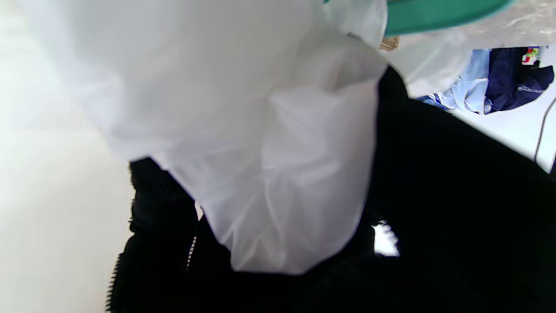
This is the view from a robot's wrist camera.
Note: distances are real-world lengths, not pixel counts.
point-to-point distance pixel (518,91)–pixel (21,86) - 144.1 cm
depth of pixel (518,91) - 91.6 cm
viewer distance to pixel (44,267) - 34.2 cm
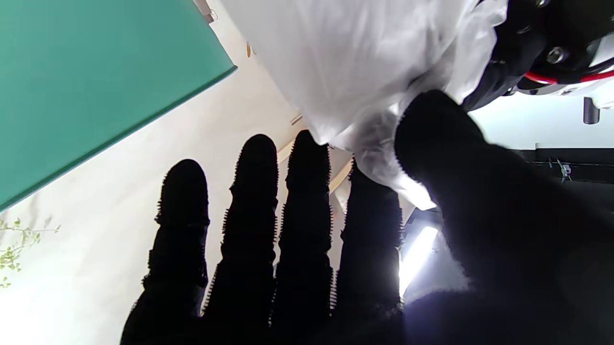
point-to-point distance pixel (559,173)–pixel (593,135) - 54.3 cm
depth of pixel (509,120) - 253.1 cm
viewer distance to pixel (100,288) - 54.5 cm
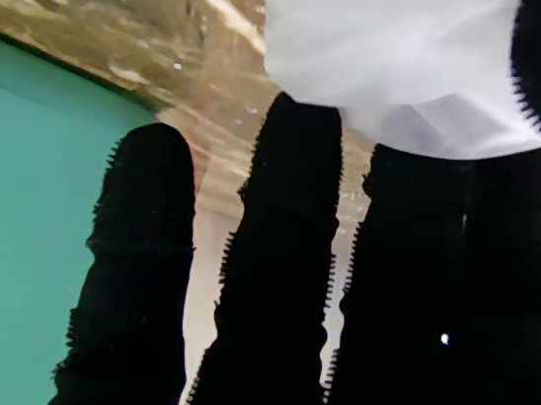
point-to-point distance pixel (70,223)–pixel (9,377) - 5.0 cm
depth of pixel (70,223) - 19.7 cm
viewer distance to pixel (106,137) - 20.8 cm
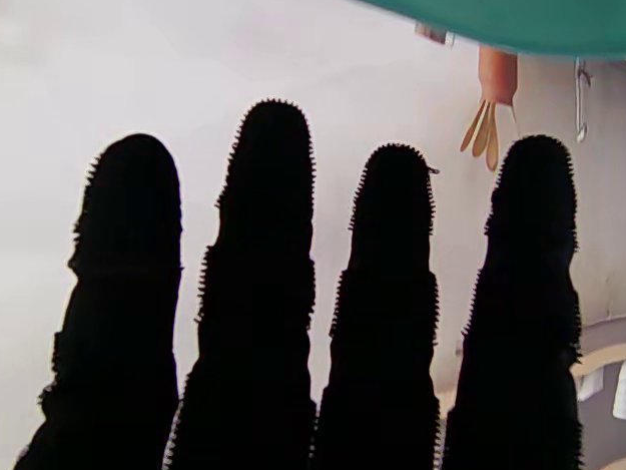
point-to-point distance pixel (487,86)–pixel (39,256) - 48.5 cm
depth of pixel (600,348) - 79.3 cm
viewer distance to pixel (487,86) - 61.2 cm
